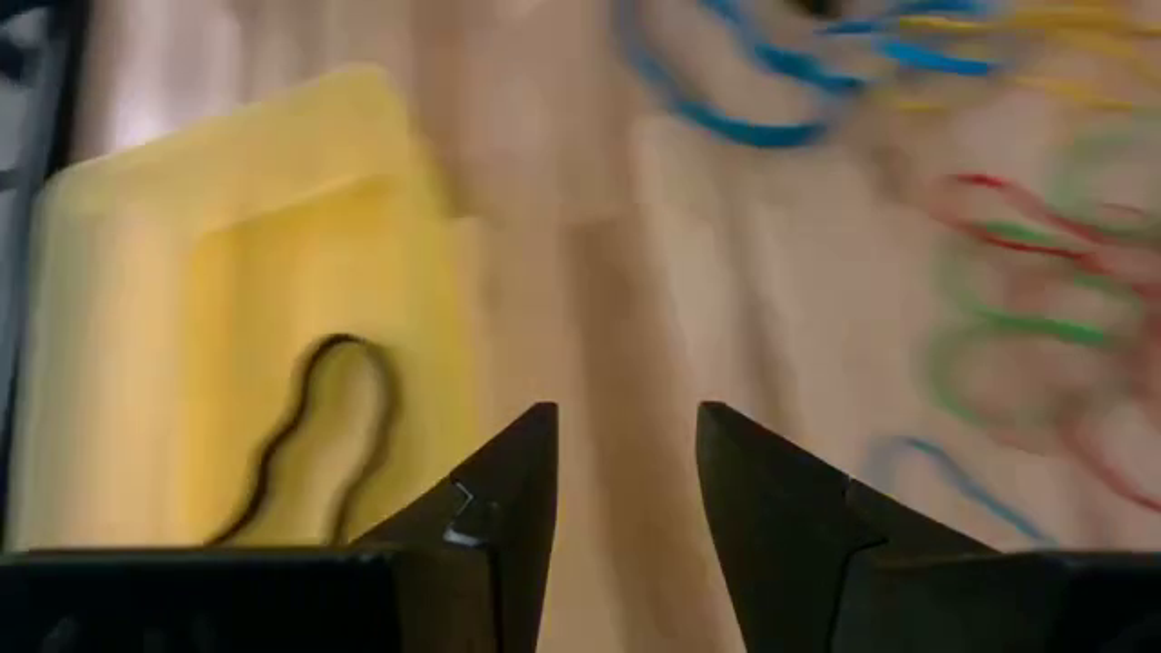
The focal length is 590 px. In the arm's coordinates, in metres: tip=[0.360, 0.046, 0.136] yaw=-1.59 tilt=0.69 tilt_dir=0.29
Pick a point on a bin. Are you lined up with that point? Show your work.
Bin: at (216, 272)
Where the gripper would land, going straight down: (698, 478)
Offset right in the image ≈ -0.260 m
Offset up in the image ≈ 0.117 m
Image right, in the arm's axes = (cos(yaw), sin(yaw)) = (cos(-1.59), sin(-1.59)) = (-0.019, -1.000)
Image up, in the arm's axes = (-sin(yaw), cos(yaw)) = (1.000, -0.019)
Move = offset right × image right + offset up × image up = -0.260 × (-0.019, -1.000) + 0.117 × (1.000, -0.019) = (0.122, 0.258) m
New position = tip + move = (0.360, 0.046) + (0.122, 0.258) = (0.482, 0.304) m
Distance to move = √(0.122² + 0.258²) = 0.285 m
Lined up (within 0.02 m)? 0.285 ≥ 0.02, so no
